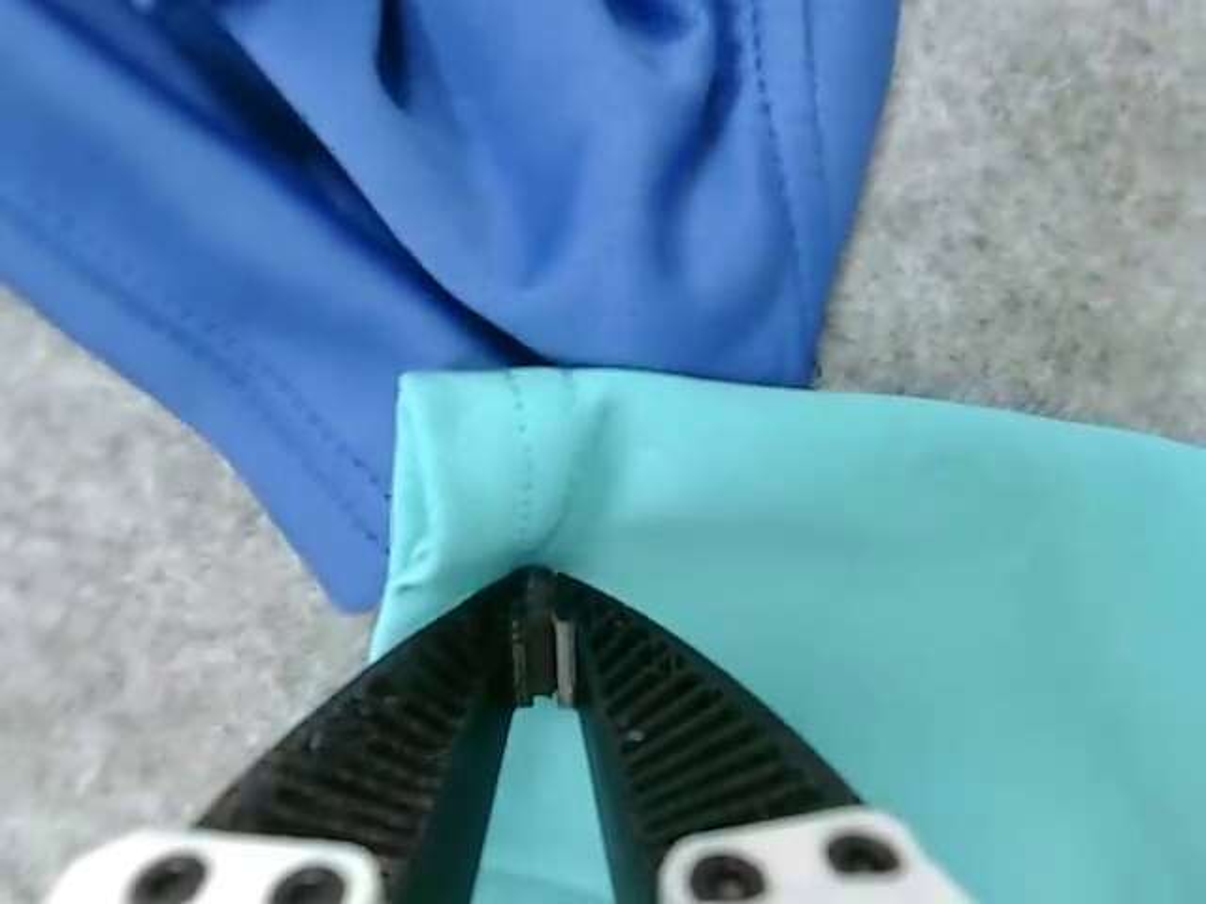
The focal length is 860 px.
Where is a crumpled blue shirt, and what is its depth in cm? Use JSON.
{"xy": [568, 189], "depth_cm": 9.4}
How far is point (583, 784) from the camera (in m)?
0.134
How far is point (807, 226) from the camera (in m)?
0.107
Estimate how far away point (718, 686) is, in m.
0.098
